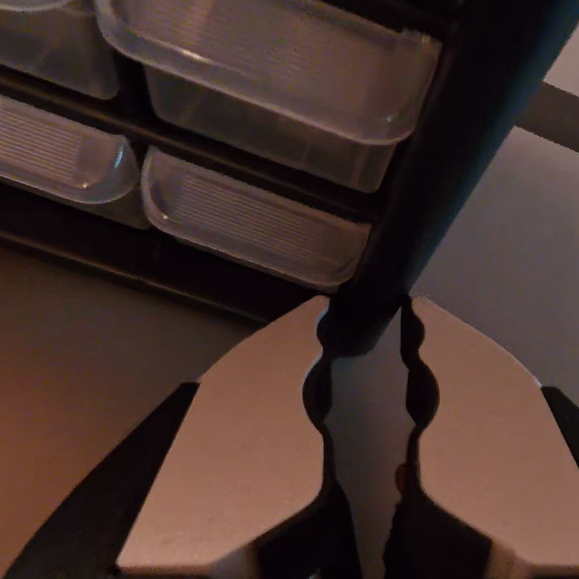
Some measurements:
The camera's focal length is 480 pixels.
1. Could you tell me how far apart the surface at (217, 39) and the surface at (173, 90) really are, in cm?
2.4 cm
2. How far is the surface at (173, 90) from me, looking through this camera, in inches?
4.3 in
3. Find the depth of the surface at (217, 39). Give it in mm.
88 mm
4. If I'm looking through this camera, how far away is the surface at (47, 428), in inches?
5.8 in
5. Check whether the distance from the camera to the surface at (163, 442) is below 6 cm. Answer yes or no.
No
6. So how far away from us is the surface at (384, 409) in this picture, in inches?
6.2 in
